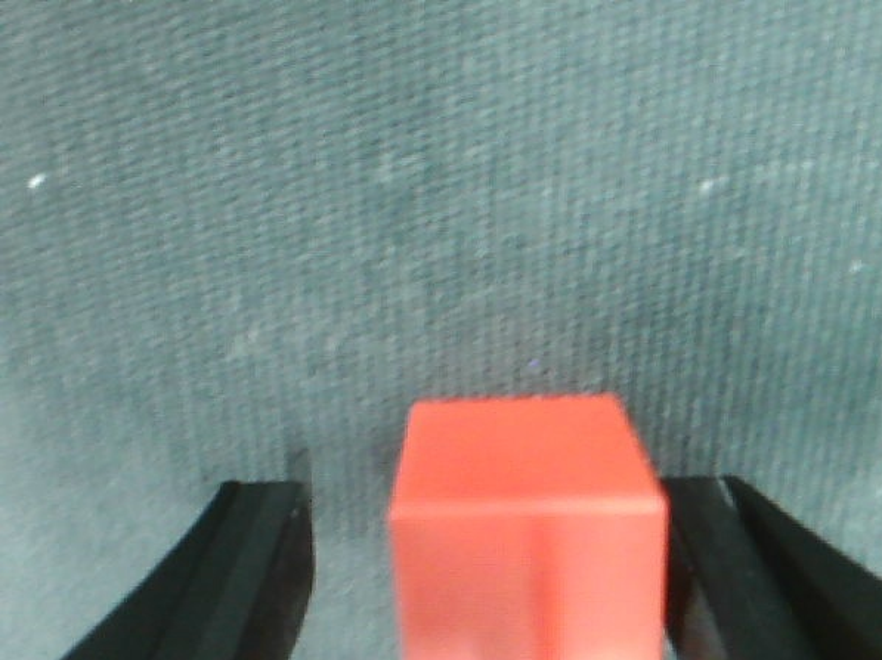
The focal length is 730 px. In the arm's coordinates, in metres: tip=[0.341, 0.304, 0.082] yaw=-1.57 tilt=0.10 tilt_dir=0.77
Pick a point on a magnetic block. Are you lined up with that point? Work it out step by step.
Magnetic block: at (525, 539)
Spot straight below the gripper: (473, 512)
Offset right in the image ≈ 0.007 m
Offset up in the image ≈ 0.011 m, after correcting for the viewing angle (in raw pixels, the point is below the landing spot)
Image right, in the arm's axes = (cos(yaw), sin(yaw)) = (cos(-1.57), sin(-1.57)) = (0.001, -1.000)
Image up, in the arm's axes = (-sin(yaw), cos(yaw)) = (1.000, 0.001)
Move = offset right × image right + offset up × image up = 0.007 × (0.001, -1.000) + 0.011 × (1.000, 0.001) = (0.011, -0.007) m
Target = tip + move = (0.341, 0.304) + (0.011, -0.007) = (0.352, 0.297) m
Length of the move = √(0.011² + (-0.007)²) = 0.013 m
Lined up (within 0.02 m)? 0.013 < 0.02, so yes
